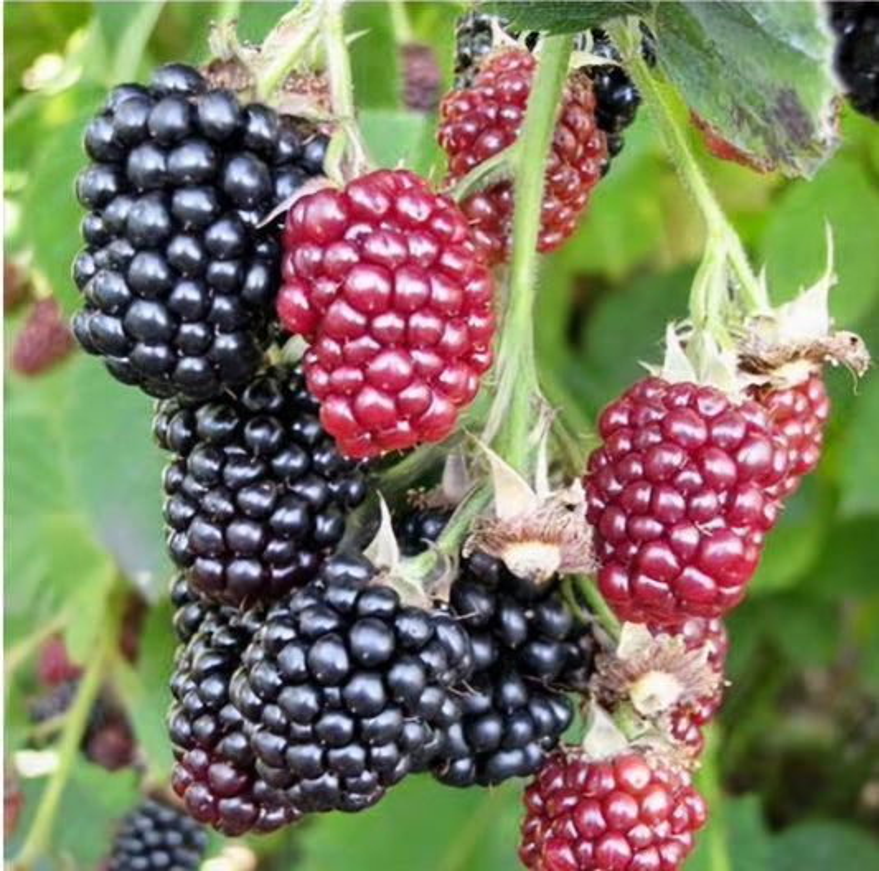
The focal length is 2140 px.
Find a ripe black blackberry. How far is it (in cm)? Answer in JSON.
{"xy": [185, 233], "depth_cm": 19.1}
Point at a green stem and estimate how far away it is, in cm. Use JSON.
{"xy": [525, 264], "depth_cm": 20.6}
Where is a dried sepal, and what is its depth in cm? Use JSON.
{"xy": [538, 535], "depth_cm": 19.4}
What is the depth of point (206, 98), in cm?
19.1
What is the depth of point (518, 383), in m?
0.206
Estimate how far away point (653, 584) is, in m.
0.198
